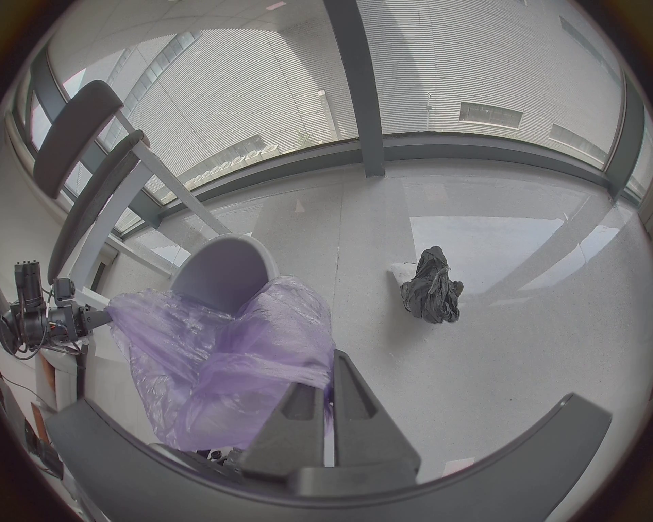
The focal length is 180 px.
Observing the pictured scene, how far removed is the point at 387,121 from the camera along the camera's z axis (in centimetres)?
47.7

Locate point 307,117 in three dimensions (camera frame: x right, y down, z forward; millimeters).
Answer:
(-65, -501, 502)

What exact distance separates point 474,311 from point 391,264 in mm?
199

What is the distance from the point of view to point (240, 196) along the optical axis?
0.72 metres

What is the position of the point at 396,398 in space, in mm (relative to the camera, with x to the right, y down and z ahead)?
(126, 245, 255)

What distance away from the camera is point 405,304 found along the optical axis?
0.31 meters

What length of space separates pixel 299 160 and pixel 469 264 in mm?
625

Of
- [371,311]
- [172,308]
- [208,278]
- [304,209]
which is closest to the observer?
[172,308]

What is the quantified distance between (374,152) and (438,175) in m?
0.21

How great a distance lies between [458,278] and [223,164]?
99.7cm

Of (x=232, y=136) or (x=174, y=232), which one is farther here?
(x=174, y=232)

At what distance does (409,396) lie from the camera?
25.1 centimetres

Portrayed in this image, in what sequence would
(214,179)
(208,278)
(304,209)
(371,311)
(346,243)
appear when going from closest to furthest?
(208,278)
(371,311)
(346,243)
(304,209)
(214,179)

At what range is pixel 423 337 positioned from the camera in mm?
293

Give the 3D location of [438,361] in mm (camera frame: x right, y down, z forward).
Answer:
(206, 181, 264)

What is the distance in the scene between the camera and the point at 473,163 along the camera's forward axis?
0.43m

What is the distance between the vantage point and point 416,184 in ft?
1.51

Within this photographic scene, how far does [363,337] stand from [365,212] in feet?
1.04

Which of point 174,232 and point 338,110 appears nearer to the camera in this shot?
point 338,110

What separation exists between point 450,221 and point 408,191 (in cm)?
14.5

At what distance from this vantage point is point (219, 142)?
0.59m

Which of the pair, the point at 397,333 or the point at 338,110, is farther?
the point at 338,110

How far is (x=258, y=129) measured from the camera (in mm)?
548
